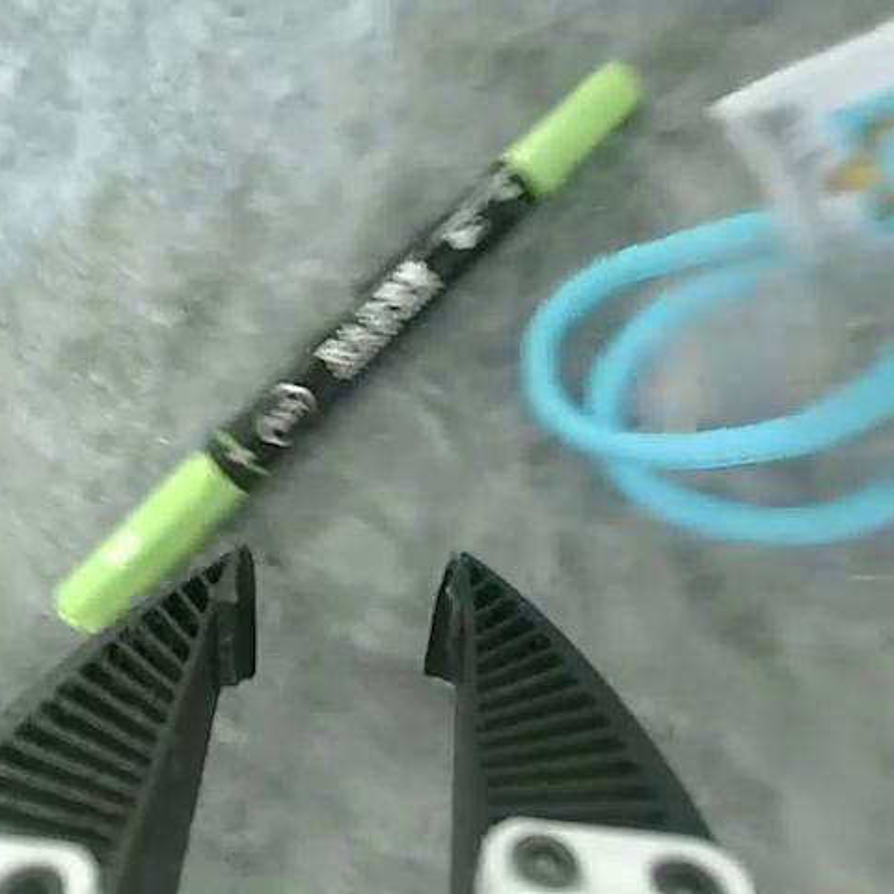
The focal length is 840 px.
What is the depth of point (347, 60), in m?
0.163
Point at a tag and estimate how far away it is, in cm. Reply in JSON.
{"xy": [820, 162], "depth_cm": 14.7}
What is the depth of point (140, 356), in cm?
16.6
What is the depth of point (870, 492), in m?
0.144
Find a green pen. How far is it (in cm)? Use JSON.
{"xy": [203, 492], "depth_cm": 15.3}
